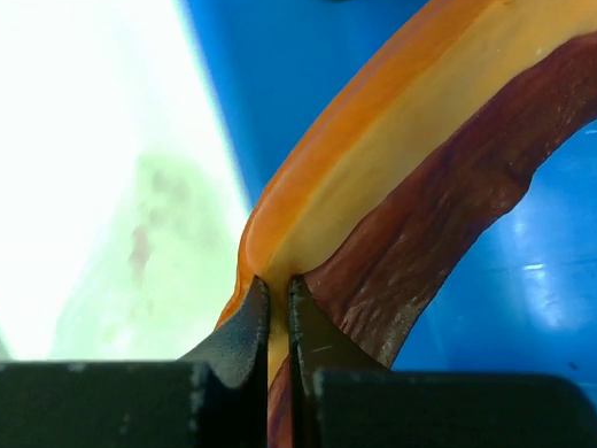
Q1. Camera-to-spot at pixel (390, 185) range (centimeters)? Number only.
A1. 13.9

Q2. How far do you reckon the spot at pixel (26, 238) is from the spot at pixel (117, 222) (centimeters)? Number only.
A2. 20.5

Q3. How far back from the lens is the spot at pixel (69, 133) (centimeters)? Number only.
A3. 49.7

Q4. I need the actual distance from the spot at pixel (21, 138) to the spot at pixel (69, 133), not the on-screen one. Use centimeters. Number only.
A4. 10.0

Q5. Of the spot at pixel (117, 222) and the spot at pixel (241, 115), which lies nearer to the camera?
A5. spot at pixel (241, 115)

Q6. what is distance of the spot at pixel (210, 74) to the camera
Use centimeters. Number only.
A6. 23.0

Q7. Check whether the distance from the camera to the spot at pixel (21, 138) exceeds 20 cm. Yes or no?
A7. Yes

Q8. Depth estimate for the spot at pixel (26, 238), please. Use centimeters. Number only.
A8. 60.2

